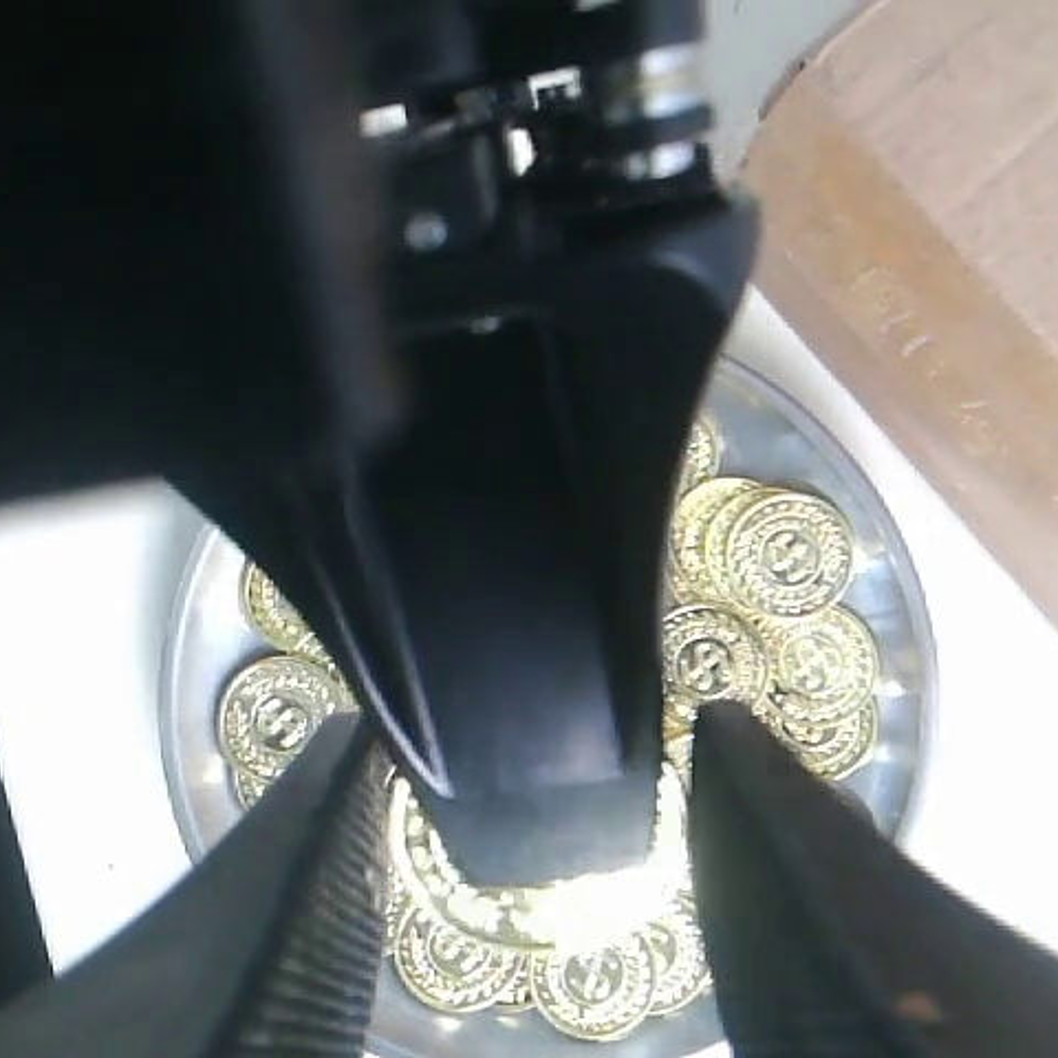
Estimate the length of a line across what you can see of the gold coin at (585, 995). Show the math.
Actual size ≈ 3.3 cm
Endpoints: (535, 1007), (656, 980)
Apparent size = sqrt((656 - 535)^2 + (1007 - 980)^2) = 124 px
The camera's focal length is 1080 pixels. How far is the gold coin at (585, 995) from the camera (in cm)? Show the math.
Distance = focal length * actual size / apparent size = 1080 * 3.3 / 124 = 28.7 cm
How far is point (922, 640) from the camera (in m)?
0.29
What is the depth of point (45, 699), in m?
0.30
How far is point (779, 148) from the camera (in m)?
0.22
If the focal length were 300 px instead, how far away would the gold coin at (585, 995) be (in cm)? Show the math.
Distance = focal length * actual size / apparent size = 300 * 3.3 / 124 = 8.0 cm
